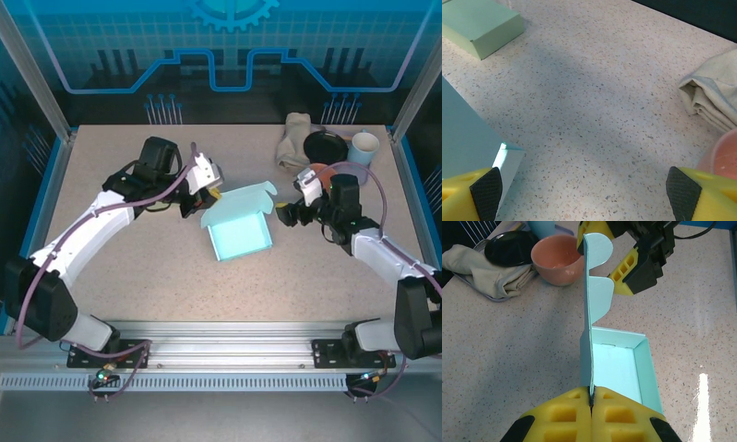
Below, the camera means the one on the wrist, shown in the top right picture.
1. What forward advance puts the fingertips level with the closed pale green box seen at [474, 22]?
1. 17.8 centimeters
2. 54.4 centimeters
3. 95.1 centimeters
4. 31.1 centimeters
4.
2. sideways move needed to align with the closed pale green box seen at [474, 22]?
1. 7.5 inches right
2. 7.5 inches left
2.
